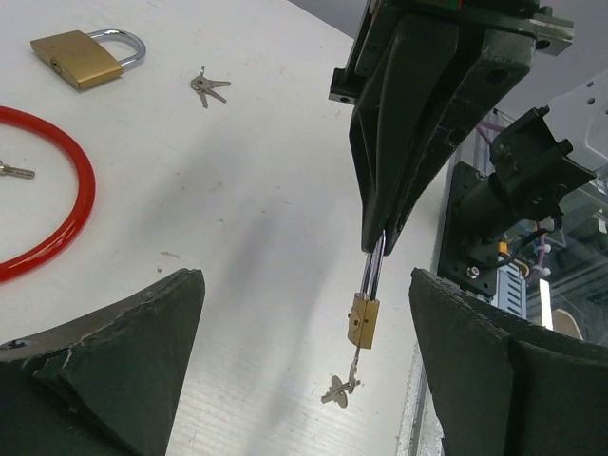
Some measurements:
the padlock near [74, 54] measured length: 0.099 m
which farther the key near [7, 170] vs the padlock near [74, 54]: the padlock
